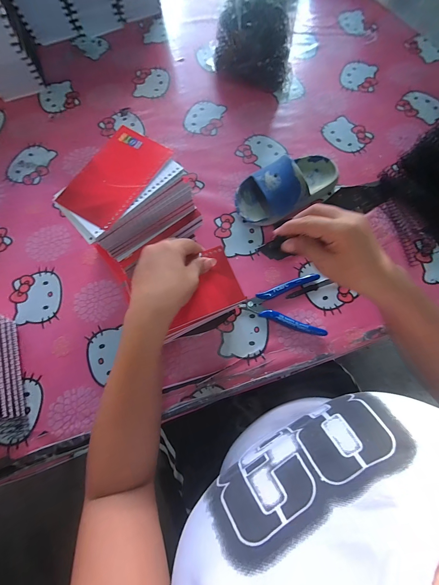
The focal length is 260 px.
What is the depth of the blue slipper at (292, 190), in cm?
40.6
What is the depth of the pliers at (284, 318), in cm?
37.0
